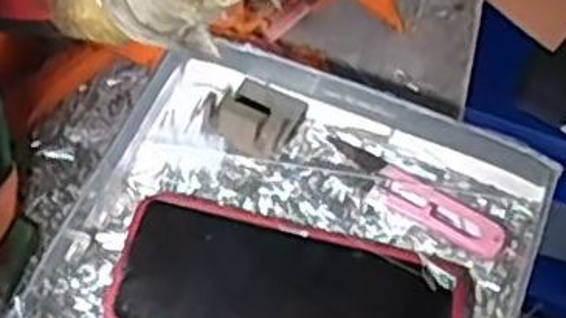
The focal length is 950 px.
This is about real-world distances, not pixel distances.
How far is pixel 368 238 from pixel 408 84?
4.24 inches

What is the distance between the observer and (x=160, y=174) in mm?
499

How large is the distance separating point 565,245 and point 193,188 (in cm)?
51.8

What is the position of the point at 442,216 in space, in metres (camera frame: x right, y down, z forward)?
(0.081, 0.029, 0.498)

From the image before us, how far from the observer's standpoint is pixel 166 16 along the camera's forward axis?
0.364 m

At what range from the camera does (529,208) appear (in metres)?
0.508

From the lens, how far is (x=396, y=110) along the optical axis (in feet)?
1.663

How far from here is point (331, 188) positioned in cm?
50.3

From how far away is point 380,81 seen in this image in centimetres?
54.8

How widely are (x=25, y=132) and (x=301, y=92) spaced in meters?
0.151

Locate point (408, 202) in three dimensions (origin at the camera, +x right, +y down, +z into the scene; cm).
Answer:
(6.4, 2.2, 50.0)

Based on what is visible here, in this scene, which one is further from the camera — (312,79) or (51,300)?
(312,79)

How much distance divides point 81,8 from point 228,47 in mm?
139

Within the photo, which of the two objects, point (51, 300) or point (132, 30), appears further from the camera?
point (51, 300)

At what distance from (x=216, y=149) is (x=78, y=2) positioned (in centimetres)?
14.2

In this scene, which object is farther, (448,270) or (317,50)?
(317,50)

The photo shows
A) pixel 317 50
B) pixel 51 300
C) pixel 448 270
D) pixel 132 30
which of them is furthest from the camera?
pixel 317 50

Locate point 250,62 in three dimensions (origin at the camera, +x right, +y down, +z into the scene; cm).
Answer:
(-1.8, -5.2, 51.5)

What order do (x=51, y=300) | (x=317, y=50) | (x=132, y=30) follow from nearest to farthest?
(x=132, y=30) → (x=51, y=300) → (x=317, y=50)

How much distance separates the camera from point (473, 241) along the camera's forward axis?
1.620 feet

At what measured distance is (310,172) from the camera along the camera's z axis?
1.660 ft

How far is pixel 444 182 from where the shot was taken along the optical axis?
1.682ft

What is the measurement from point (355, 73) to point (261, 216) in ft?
0.381
